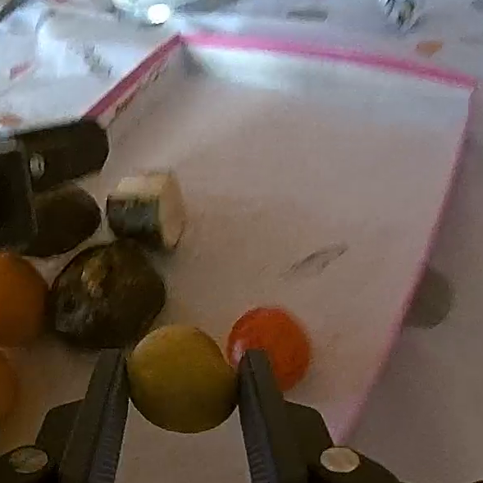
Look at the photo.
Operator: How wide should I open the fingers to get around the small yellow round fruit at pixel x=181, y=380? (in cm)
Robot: 2.5
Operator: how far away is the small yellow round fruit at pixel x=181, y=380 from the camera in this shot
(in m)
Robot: 0.107
